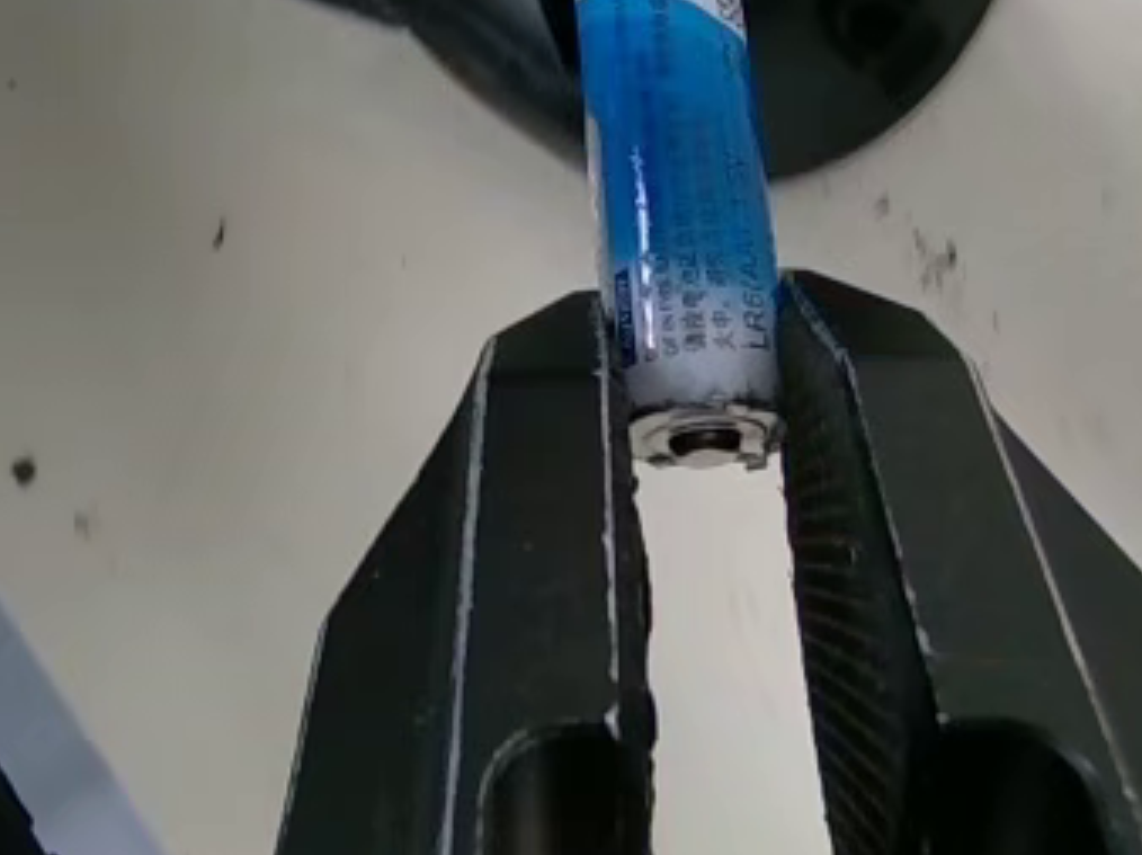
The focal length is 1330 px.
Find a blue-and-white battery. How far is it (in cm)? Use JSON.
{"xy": [663, 35], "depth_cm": 10.7}
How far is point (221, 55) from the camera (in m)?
0.15
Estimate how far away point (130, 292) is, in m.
0.16
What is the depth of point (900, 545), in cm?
6.5
